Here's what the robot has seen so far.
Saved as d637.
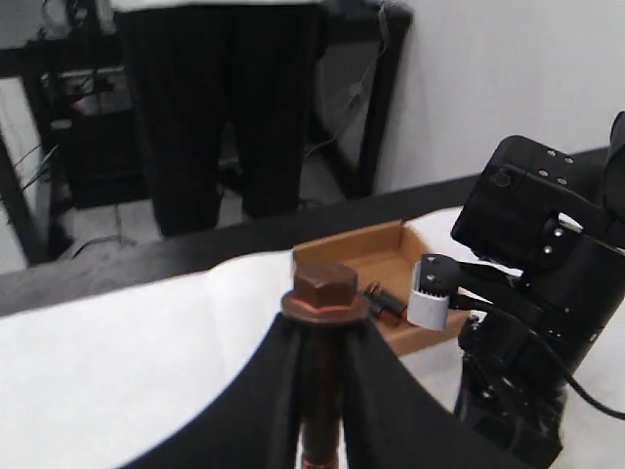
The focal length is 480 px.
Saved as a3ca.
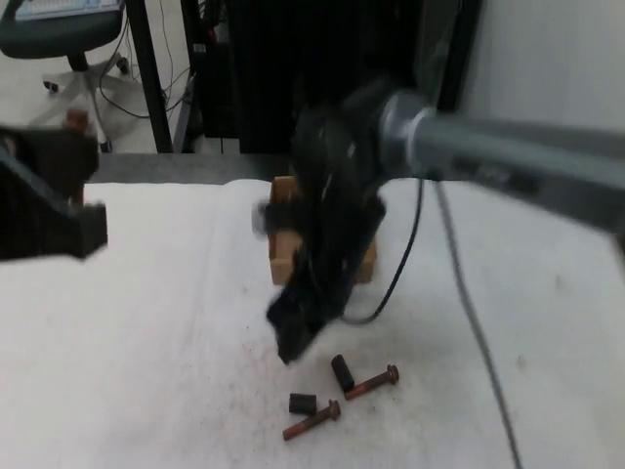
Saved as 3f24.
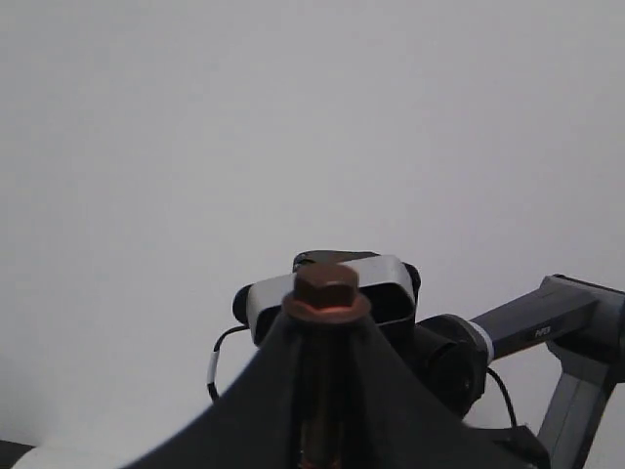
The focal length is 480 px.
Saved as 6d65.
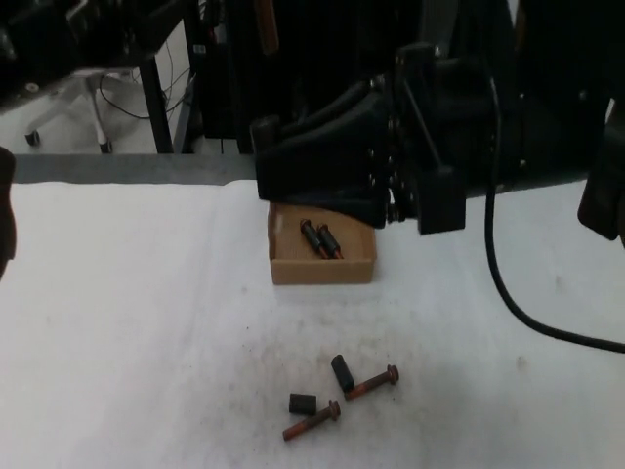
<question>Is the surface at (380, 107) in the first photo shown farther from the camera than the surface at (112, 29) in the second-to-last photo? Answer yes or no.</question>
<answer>yes</answer>
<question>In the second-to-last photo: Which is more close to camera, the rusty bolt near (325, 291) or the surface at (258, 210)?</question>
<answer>the rusty bolt near (325, 291)</answer>
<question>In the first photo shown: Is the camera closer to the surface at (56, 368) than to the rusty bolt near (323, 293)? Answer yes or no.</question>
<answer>no</answer>
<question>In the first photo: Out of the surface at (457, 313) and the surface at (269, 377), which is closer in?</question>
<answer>the surface at (269, 377)</answer>
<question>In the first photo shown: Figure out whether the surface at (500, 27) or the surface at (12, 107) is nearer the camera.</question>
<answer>the surface at (500, 27)</answer>
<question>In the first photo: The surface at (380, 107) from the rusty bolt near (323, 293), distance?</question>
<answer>1527 mm</answer>
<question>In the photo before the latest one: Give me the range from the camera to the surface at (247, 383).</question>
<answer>83 mm</answer>
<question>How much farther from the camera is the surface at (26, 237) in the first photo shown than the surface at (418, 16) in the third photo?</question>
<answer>732 mm</answer>
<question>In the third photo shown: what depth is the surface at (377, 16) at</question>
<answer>643 mm</answer>
